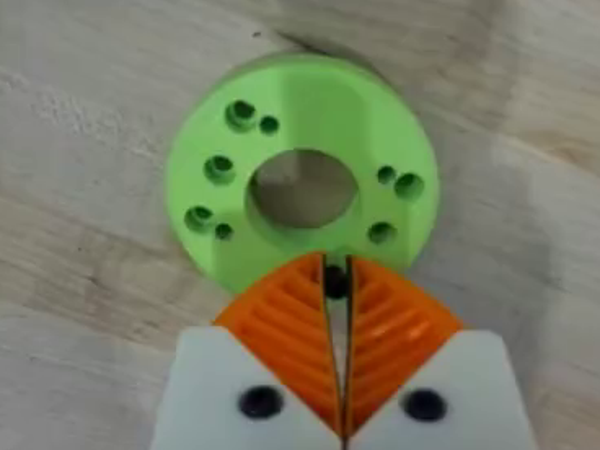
From where the camera is, is point x=547, y=335 the more distant one compared to point x=87, y=7?
yes
Is the distance from the camera to point x=535, y=312 smaller than the distance from the camera to point x=172, y=97?
no
How far does point x=87, y=7 sit from point x=452, y=52?
approx 116 mm
how far is it point x=284, y=281 to point x=547, y=335
131 mm or so.
camera to point x=452, y=52 distance pls
194 mm.
Any idea how far point x=535, y=312 is from point x=172, y=97?
Close to 165 mm.
